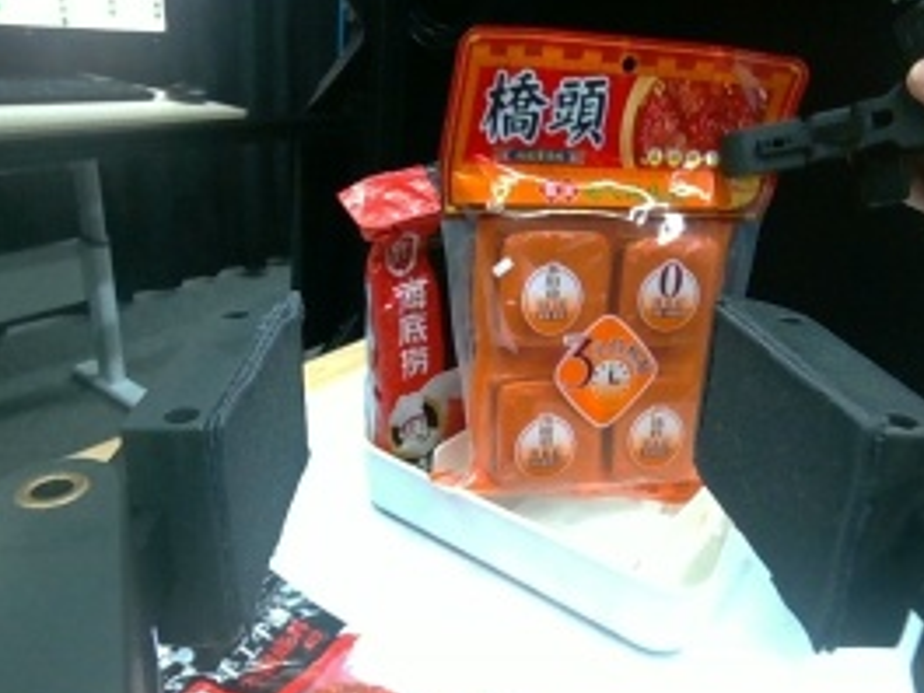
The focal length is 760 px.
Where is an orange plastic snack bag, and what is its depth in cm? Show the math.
Location: (596, 211)
Edge pixels: (586, 491), (630, 38)
Size in pixels = √((630 - 586)² + (491 - 38)²) = 455 px
Actual size ≈ 24.1 cm
Depth = focal length · actual size / size in pixels = 760 · 24.1 / 455 = 40.3 cm
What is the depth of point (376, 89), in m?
1.463
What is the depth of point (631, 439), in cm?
42.7
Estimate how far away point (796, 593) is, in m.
0.088
